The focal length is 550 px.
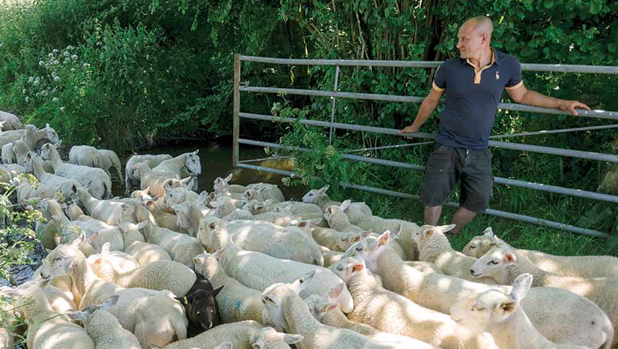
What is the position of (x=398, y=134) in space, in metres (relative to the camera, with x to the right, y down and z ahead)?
(1.11, -0.50, 6.91)

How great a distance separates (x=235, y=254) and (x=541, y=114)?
4.03m

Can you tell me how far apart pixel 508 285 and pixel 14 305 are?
398 centimetres

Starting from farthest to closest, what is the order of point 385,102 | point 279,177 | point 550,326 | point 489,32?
point 279,177, point 385,102, point 489,32, point 550,326

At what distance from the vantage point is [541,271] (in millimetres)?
4364

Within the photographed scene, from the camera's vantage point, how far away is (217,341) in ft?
12.6

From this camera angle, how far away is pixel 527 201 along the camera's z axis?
6.55 metres

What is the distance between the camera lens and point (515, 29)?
6.43m

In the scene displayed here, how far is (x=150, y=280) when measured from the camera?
4.87m

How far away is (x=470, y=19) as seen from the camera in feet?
17.4

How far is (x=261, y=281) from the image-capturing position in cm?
477

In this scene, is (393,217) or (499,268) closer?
(499,268)

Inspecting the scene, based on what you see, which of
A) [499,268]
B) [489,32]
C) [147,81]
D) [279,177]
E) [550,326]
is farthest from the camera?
[147,81]

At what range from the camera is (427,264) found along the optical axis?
476 centimetres

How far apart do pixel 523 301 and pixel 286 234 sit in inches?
93.5

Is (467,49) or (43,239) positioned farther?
(43,239)

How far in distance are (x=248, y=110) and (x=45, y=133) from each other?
12.9 feet

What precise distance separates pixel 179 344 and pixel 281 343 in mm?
813

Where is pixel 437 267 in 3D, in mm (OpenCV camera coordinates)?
(1098, 796, 4730)

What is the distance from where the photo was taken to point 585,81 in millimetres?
6547

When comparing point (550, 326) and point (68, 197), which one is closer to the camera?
point (550, 326)

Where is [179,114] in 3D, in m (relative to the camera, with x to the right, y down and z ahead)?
(-2.74, -1.26, 11.75)

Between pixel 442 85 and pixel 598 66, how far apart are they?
4.88 feet
